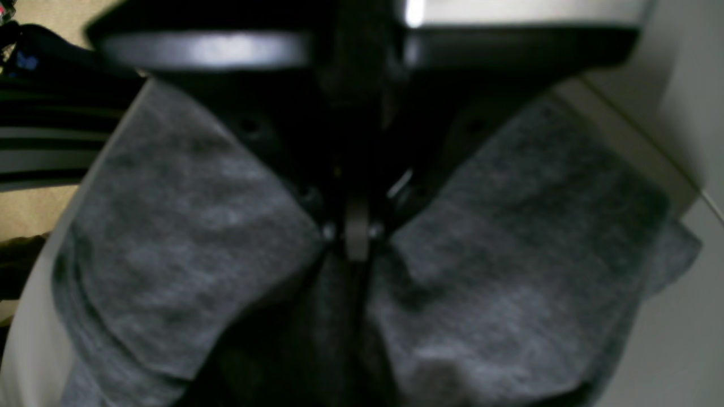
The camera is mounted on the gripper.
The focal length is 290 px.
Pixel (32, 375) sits 0.148 metres from the camera.
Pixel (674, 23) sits 0.098 metres from the camera.
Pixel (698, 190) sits 0.102 metres from the camera.
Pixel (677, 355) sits 0.104 metres from the camera.
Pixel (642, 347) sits 0.106 metres from the camera.
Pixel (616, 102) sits 0.103 metres from the camera.
